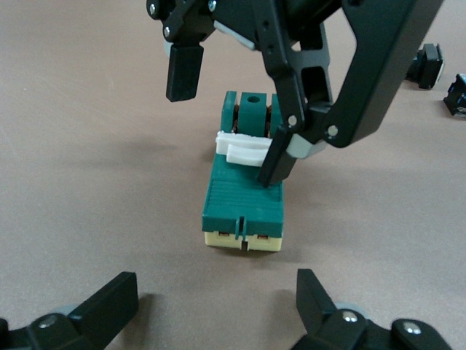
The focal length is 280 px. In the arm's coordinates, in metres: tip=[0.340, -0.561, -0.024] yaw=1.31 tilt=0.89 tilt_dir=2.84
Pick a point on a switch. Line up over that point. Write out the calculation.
Switch: pixel (243, 201)
Where the gripper would land: (217, 284)
Gap right in the image ≈ 0.015 m
Gap up in the image ≈ 0.027 m
Image right, in the arm's axes = (cos(yaw), sin(yaw)) = (cos(1.31), sin(1.31)) = (0.258, 0.966)
Image up, in the arm's axes = (-sin(yaw), cos(yaw)) = (-0.966, 0.258)
Move = gap right · image right + gap up · image up = 0.015 · (0.258, 0.966) + 0.027 · (-0.966, 0.258) = (-0.022, 0.021) m
Target = tip + move = (0.340, -0.561) + (-0.022, 0.021) = (0.318, -0.540) m
Length of the move = √((-0.022)² + 0.021²) = 0.030 m
Lined up to begin with (within 0.02 m)? 0.030 ≥ 0.02, so no
